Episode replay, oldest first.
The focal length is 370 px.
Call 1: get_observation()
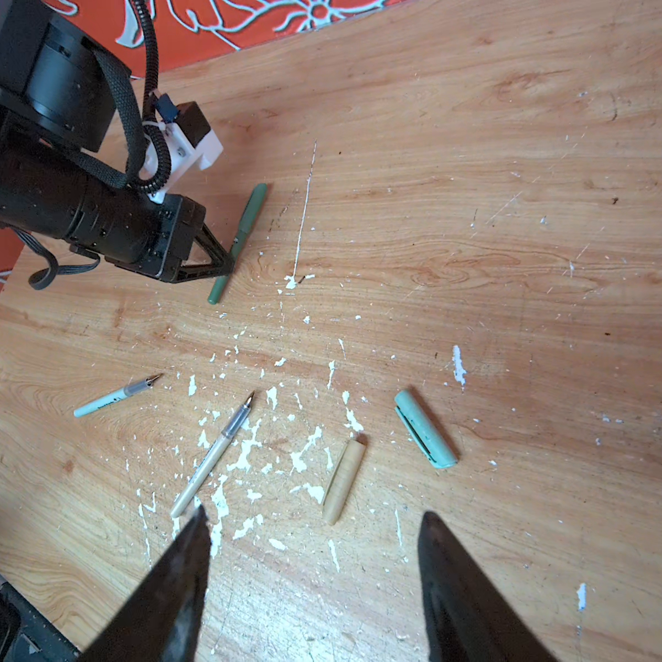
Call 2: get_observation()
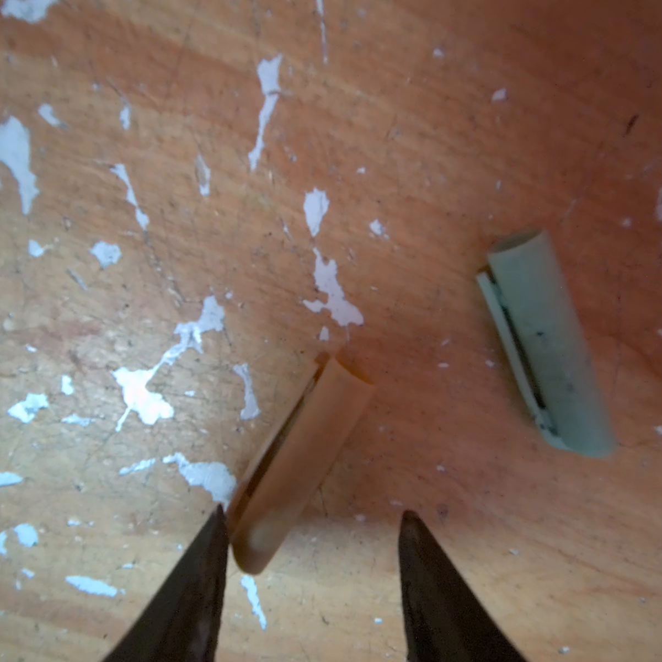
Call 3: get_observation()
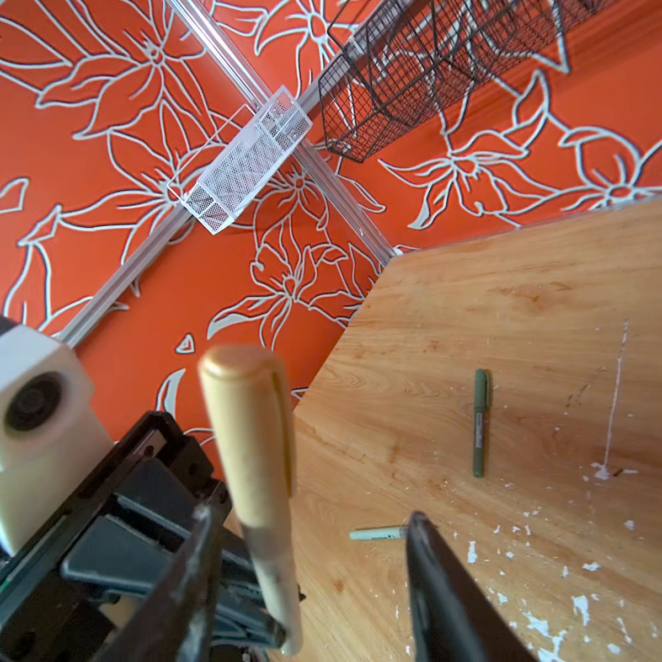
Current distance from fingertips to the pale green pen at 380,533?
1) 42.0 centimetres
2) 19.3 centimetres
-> 1)
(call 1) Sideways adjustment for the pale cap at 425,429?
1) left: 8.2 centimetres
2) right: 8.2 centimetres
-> 2)
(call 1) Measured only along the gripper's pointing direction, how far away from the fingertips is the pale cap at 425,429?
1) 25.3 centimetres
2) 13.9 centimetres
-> 2)
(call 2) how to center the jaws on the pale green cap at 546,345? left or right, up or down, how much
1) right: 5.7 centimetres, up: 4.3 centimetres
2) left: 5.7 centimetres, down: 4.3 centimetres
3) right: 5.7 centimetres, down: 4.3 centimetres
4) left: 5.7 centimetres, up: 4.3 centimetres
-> 1)
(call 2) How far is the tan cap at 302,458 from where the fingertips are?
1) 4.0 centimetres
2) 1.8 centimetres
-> 2)
